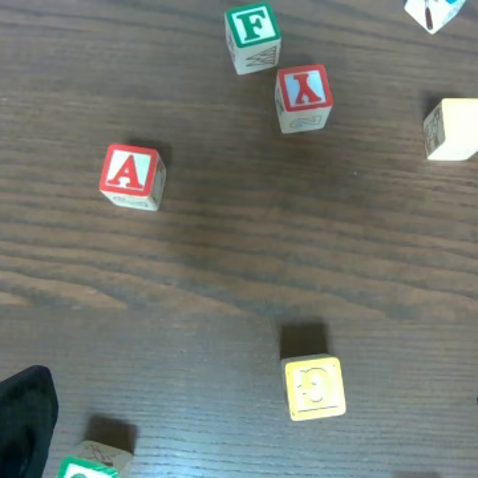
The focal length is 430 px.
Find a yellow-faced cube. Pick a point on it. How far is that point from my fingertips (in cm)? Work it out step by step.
Where the fingertips would meet: at (260, 392), depth: about 9.5 cm
Yellow-faced cube: at (310, 372), depth: about 23.2 cm
Forward = object depth - fingertip depth = 23.2 - 9.5 = 13.7 cm
Right of the fingertips: about 2.6 cm
Down from the fingertips: about 3.8 cm
Total distance = sqrt(forward^2 + right^2 + down^2) = sqrt(13.7^2 + 2.6^2 + 3.8^2) = 14.5 cm
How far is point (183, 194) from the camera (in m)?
0.280
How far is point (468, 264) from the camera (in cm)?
28.0
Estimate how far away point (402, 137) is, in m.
0.296
